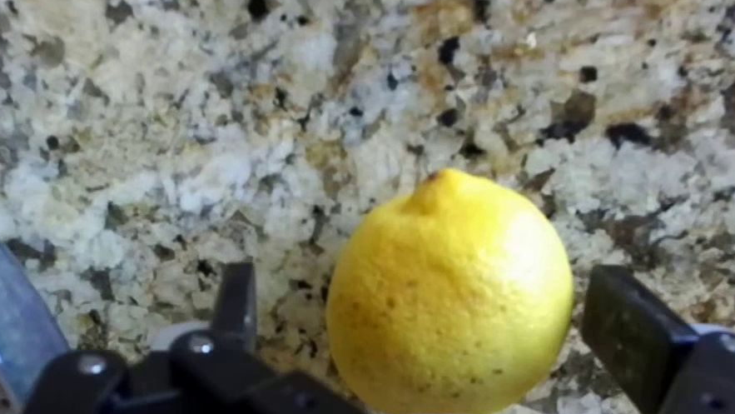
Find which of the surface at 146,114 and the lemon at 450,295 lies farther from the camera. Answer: surface at 146,114
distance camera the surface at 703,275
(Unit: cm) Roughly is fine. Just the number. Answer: 20
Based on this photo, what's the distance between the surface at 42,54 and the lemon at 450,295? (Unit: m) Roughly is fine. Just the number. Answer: 0.15
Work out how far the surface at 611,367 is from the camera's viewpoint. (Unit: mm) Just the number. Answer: 152
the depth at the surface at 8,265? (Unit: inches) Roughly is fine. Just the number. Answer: 5
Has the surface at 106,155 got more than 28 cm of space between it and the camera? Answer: No.
